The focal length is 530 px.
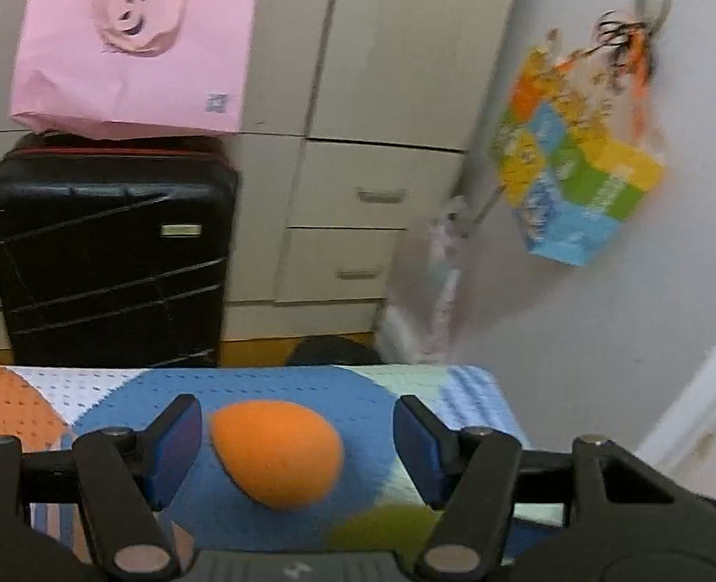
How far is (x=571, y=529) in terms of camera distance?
0.215 feet

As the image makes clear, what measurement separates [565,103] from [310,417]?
609 mm

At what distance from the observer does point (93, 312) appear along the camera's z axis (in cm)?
69.1

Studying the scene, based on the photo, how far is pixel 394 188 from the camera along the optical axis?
1.036m

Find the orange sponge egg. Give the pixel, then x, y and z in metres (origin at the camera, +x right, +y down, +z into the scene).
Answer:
(277, 453), at (-0.027, 0.057, 0.179)

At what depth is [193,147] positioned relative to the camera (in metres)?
0.717

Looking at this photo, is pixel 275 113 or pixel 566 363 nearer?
pixel 566 363

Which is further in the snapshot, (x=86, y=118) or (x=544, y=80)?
(x=544, y=80)

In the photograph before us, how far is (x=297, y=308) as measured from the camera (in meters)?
1.164

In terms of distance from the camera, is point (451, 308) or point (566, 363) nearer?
point (566, 363)

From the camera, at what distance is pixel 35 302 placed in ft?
2.141

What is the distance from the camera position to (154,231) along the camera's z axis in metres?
0.648

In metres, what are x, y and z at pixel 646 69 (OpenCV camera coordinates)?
(0.392, -0.286, 0.584)

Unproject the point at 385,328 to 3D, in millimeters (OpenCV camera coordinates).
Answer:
(64, 85, 1210)

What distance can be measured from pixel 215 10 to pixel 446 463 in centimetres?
68.0

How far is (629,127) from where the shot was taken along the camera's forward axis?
0.595 m

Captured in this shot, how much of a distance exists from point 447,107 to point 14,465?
988mm

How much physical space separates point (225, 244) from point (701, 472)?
2.690 feet
